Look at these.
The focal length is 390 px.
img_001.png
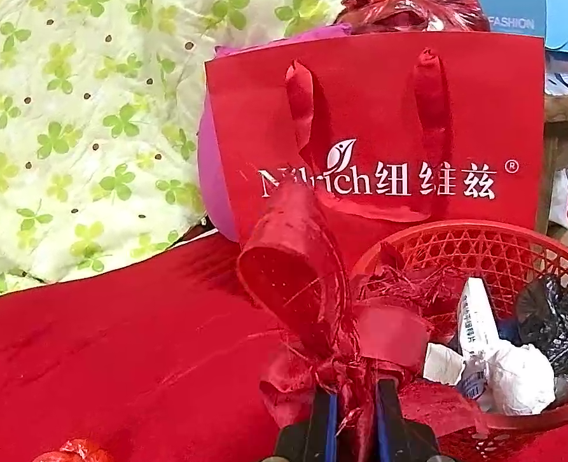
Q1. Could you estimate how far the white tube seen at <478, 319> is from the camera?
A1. About 305 millimeters.

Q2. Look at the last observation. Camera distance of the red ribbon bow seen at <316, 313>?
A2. About 99 millimeters.

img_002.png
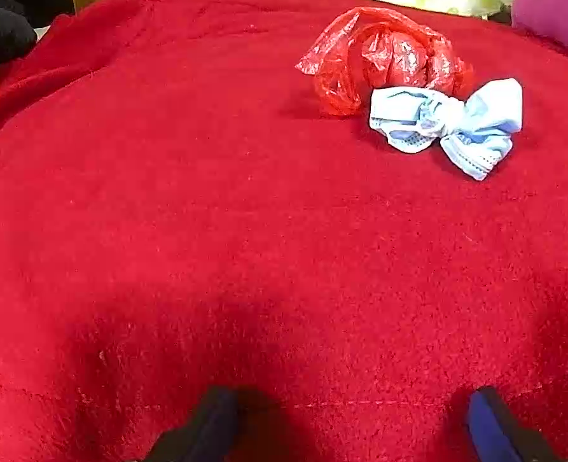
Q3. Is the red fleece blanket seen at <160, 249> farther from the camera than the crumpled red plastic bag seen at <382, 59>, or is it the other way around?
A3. The crumpled red plastic bag.

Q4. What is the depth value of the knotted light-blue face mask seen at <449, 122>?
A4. About 178 millimeters.

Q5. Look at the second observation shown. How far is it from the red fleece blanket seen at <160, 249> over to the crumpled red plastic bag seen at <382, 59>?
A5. About 153 millimeters.

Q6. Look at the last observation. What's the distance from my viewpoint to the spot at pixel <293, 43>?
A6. About 373 millimeters.

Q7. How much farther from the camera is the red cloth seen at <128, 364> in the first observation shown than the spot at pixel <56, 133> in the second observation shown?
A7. 216 millimeters.

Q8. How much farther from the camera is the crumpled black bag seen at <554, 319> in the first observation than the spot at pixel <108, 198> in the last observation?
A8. 66 millimeters.

